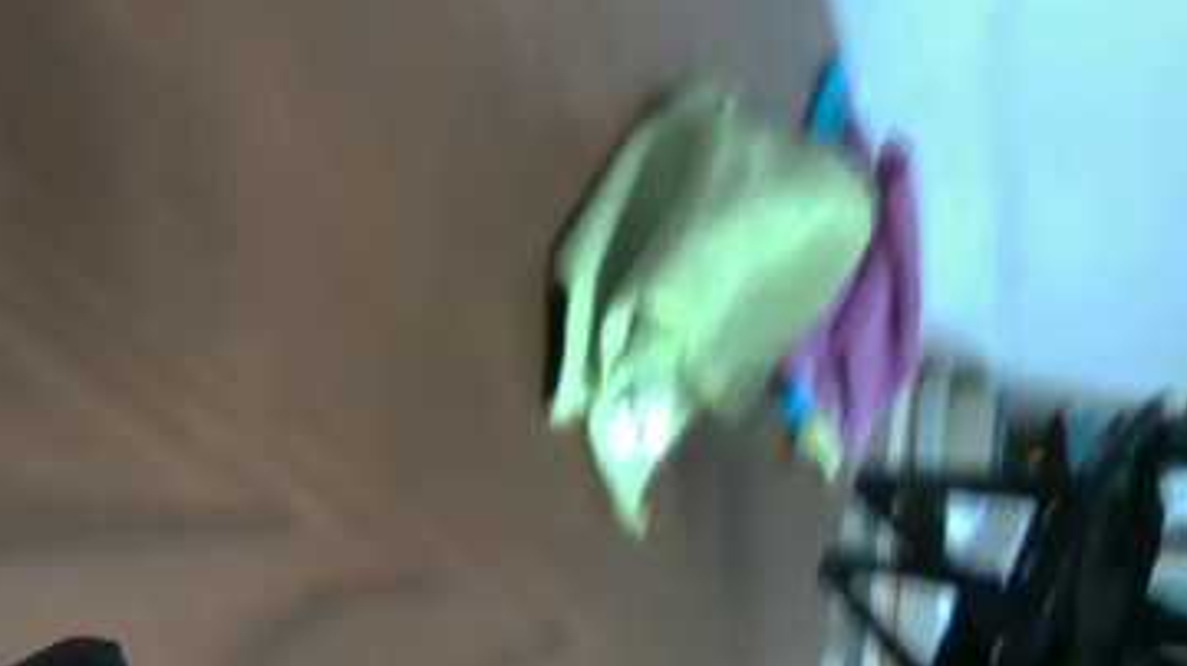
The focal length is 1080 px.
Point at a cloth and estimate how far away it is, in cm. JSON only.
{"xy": [720, 235], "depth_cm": 41.2}
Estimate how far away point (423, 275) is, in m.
0.32
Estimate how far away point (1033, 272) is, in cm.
122.6
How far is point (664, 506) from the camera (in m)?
0.54
